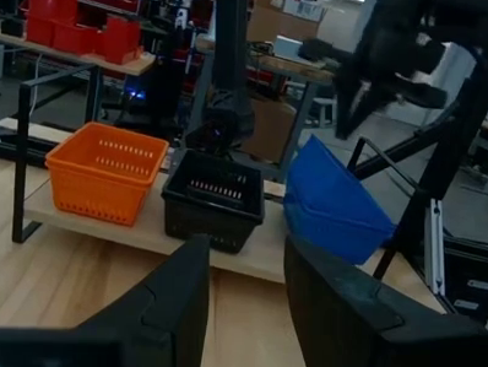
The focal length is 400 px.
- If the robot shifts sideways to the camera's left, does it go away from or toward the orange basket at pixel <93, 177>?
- toward
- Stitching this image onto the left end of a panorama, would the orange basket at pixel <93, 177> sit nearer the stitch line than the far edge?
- no
